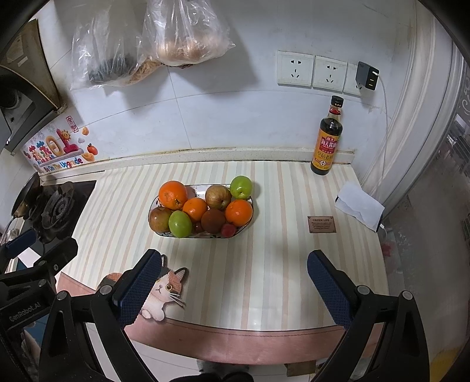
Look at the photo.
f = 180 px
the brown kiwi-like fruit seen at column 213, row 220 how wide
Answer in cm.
5.0 centimeters
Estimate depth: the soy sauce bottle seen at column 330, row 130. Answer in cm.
38.8 centimeters
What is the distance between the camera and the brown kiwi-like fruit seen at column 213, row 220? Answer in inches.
15.5 inches
